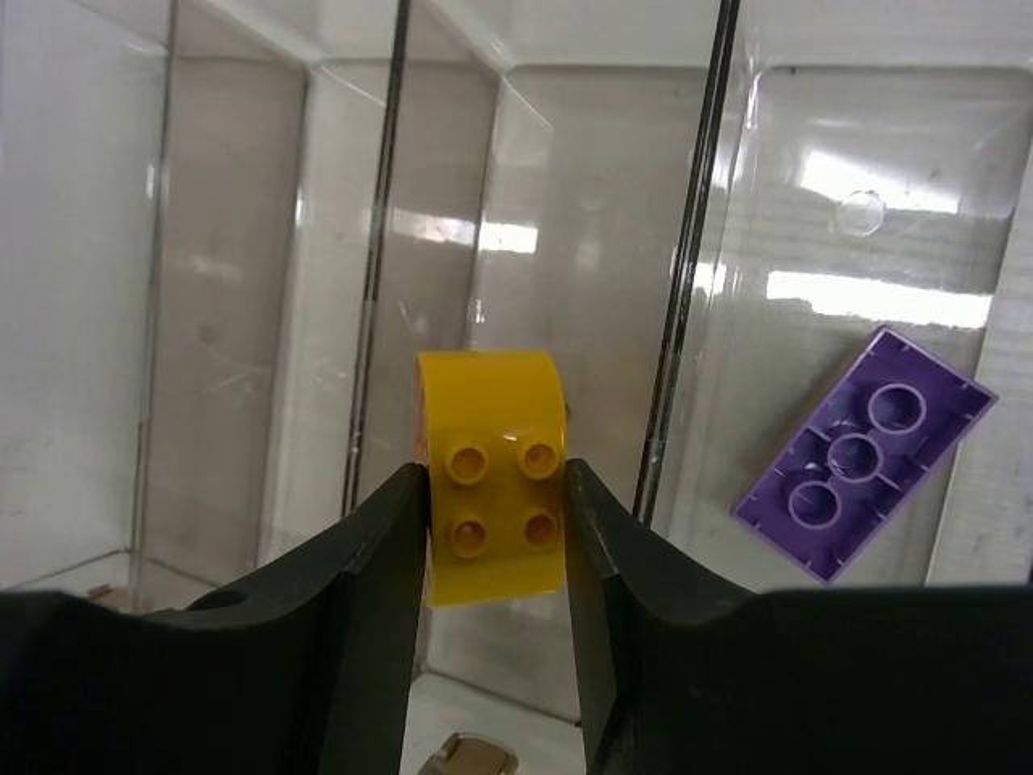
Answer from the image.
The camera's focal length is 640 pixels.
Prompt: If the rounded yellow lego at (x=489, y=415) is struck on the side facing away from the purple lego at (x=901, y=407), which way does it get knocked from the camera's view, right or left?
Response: right

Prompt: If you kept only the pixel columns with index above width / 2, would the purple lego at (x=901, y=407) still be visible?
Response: yes

